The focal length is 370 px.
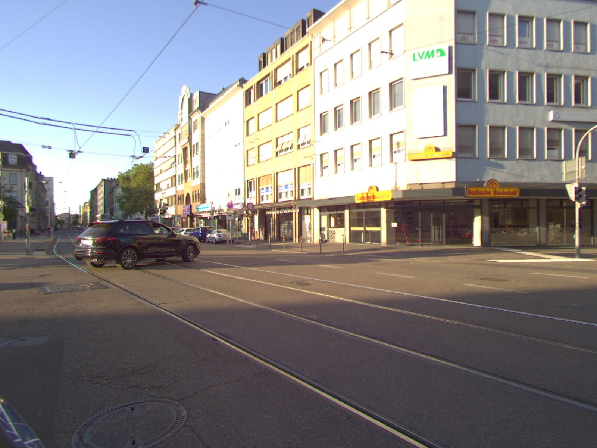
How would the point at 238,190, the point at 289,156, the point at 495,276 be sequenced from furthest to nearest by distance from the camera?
1. the point at 238,190
2. the point at 289,156
3. the point at 495,276

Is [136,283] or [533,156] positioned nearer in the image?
[136,283]

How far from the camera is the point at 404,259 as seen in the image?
56.0 feet

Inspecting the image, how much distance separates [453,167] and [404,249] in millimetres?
5060

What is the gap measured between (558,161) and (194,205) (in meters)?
44.2

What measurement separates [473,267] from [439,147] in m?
9.02

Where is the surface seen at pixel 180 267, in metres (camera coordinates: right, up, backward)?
(-4.50, -1.61, -14.11)

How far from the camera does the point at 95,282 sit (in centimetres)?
1024

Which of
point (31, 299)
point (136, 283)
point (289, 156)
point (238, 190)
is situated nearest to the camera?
point (31, 299)

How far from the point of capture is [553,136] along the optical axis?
70.6 feet

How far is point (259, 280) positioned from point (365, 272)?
3486mm

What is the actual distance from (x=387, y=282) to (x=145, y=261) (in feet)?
29.0

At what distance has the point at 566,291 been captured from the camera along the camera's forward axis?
8033mm

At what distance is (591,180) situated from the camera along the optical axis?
2173 centimetres

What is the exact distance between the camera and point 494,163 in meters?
20.8

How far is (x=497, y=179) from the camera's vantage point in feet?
68.2

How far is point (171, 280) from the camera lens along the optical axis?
10.5 m

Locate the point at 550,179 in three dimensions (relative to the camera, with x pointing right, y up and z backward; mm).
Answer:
(14366, 2464, -21251)

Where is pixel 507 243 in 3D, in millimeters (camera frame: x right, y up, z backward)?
(11756, -1054, -21001)

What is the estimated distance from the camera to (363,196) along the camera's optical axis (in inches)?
860

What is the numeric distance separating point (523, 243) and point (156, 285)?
20042 mm

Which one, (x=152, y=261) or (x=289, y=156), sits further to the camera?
(x=289, y=156)

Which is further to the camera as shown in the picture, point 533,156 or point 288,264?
point 533,156
